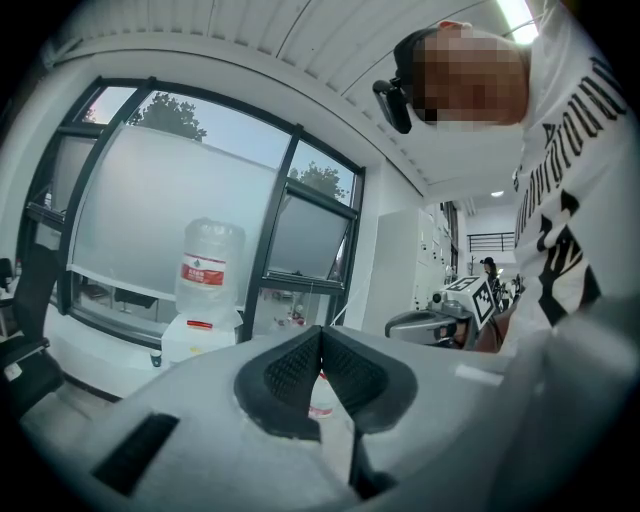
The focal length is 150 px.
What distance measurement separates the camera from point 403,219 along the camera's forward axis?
1207 mm

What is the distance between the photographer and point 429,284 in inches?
45.21

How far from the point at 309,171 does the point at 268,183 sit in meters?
0.498

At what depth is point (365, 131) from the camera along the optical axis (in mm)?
1370

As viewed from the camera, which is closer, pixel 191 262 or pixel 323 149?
pixel 191 262

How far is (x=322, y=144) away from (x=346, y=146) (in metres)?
0.276

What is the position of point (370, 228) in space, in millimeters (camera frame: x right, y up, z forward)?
(518, 249, 1508)

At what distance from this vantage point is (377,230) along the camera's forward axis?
1.429m

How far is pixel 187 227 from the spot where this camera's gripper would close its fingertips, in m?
0.727

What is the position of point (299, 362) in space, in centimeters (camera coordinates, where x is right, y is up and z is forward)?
(-1.2, -6.2, 7.3)

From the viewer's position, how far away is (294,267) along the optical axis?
1443mm

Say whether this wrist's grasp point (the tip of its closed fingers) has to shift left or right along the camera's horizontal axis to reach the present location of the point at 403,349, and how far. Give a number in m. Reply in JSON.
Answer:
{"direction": "right", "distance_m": 0.033}

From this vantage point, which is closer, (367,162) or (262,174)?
(262,174)

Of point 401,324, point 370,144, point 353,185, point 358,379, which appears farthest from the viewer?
point 353,185

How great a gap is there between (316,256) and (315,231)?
0.259 m

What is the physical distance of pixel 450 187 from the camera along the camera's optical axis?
6.139 ft

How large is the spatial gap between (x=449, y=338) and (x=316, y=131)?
6.178ft

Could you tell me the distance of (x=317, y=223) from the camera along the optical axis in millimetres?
1502

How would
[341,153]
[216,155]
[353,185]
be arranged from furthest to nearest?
1. [353,185]
2. [341,153]
3. [216,155]

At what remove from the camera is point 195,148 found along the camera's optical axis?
34.46 inches

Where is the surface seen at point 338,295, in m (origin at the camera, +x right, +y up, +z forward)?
(0.196, -0.470, 1.600)

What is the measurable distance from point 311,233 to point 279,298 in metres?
0.715

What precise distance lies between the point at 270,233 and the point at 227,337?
31.42 inches

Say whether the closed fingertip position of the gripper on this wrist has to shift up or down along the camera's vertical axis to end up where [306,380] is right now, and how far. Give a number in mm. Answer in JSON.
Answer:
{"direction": "down", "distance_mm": 26}

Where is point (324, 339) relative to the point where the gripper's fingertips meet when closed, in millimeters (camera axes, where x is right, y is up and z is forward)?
(-5, -10, -10)

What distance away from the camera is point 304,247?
4.808 ft
